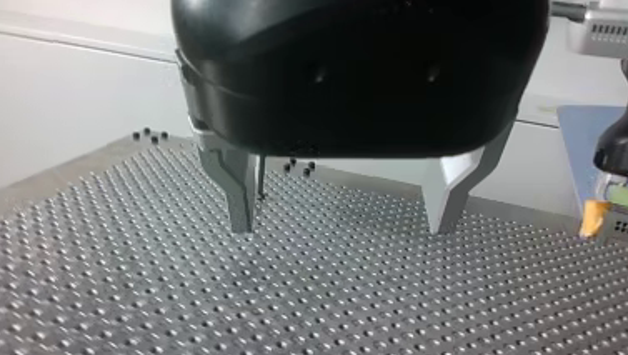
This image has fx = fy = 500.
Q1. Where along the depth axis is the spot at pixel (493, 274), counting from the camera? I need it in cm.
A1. Around 52 centimetres

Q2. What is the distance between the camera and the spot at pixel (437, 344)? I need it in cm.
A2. Around 40 centimetres

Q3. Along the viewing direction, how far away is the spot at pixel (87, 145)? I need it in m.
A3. Around 1.40 metres

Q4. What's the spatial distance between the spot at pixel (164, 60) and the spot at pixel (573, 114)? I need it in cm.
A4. Around 94 centimetres

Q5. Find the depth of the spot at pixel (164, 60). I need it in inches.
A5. Around 49 inches

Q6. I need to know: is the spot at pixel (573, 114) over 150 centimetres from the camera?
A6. No

